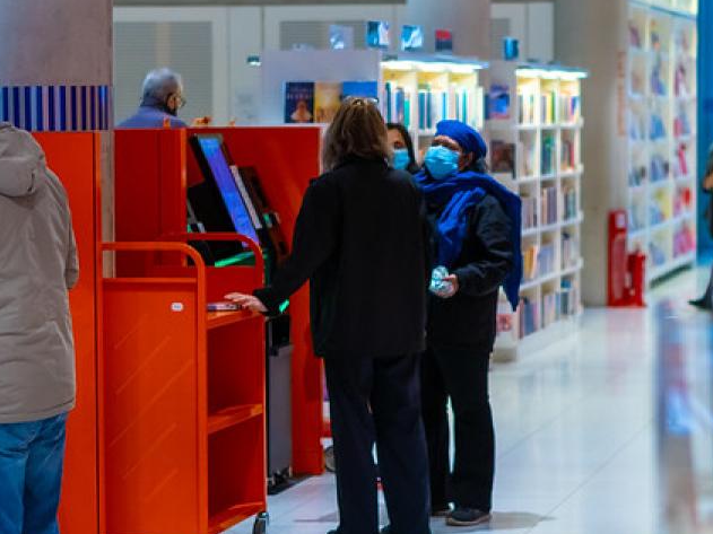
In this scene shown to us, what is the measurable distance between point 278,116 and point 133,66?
7658mm

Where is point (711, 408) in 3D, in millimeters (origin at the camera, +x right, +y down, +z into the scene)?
(404, 161, 2315)

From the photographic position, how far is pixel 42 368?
4.94m

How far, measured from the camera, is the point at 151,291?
6.78 meters

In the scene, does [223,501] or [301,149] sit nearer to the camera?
[223,501]

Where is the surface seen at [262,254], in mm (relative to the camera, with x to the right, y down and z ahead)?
(-371, -49, 8012)

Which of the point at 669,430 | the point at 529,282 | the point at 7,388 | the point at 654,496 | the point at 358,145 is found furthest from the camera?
the point at 529,282

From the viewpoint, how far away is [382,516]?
8.09 metres

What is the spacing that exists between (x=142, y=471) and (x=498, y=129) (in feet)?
23.7

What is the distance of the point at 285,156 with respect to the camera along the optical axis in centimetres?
911

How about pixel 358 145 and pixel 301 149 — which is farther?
pixel 301 149

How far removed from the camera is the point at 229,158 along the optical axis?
9.05 meters

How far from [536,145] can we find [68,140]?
8.39m

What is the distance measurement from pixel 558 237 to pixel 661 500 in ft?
42.9

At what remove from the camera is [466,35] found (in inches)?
551

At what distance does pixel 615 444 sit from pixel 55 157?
168 inches

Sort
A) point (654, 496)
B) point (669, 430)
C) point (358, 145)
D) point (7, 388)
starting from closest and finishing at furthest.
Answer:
point (669, 430) < point (7, 388) < point (358, 145) < point (654, 496)

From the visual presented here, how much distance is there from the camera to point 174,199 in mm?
7552

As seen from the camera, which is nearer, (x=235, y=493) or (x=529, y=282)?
(x=235, y=493)

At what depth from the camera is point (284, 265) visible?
7025 mm

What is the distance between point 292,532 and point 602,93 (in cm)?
1071

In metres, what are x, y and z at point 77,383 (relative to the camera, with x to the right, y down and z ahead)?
(-0.92, 0.39, 6.69)

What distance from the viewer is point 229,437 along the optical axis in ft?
24.6
